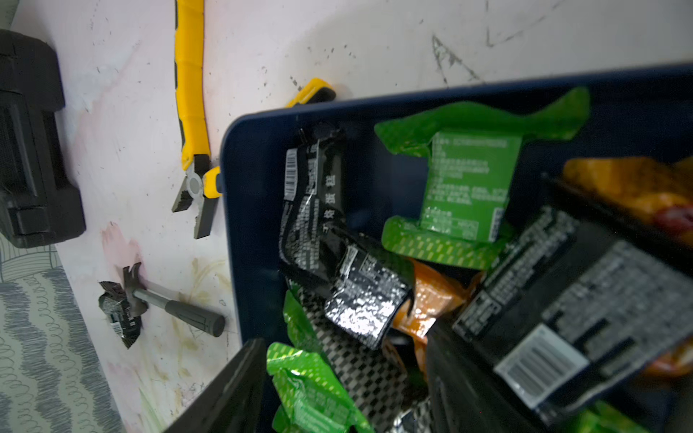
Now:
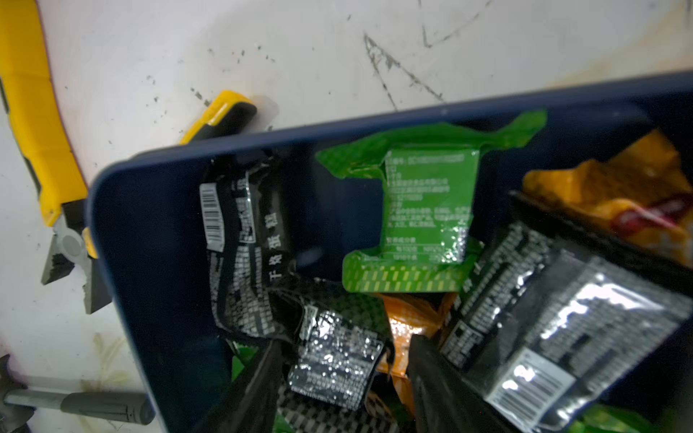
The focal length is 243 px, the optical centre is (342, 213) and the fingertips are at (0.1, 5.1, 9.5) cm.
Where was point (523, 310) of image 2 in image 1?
[544, 287]
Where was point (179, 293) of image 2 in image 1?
[260, 226]
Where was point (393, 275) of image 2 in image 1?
[428, 246]
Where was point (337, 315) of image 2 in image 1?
[373, 258]
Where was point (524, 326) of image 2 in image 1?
[543, 303]
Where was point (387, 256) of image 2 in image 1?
[424, 225]
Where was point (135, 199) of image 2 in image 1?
[246, 147]
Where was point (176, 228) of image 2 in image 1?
[266, 178]
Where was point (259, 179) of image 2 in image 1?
[326, 145]
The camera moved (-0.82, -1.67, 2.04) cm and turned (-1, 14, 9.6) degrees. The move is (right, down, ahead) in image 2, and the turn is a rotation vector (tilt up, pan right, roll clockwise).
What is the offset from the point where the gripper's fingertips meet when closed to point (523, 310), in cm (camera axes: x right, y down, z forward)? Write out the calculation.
Same point in image 1: (544, 287)
Lens distortion: small
Without the rotation = (544, 287) rotated by (1, -14, -9.6) degrees = (466, 247)
Shift in y = 247 - 310 = -63 px
Pixels from centre = 247 - 213 = 34 px
Depth = (focal length · move down - pixels from centre · move ahead) / shift = (243 · (-1.67) - 34 · 2.04) / (-63) = (-405.81 - 69.36) / (-63) = -475.17 / (-63) = 7.5 cm
Right of the camera ≈ 5.6 cm
Down from the camera ≈ 2.8 cm
From the fingertips = (right, down, depth) - fingertips = (5.6, 2.8, 7.5) - (0.1, 5.1, 9.5) = (5.5, -2.3, -2.0) cm
Between the fingers? no
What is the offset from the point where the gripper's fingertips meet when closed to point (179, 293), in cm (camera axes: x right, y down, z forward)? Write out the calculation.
Same point in image 1: (260, 226)
Lens distortion: small, but non-square pixels can throw off triangulation
Depth ≈ 9.9 cm
Right of the camera ≈ -6.7 cm
Down from the camera ≈ 3.1 cm
From the fingertips = (right, down, depth) - fingertips = (-6.7, 3.1, 9.9) - (0.1, 5.1, 9.5) = (-6.8, -2.0, 0.4) cm
Between the fingers? no
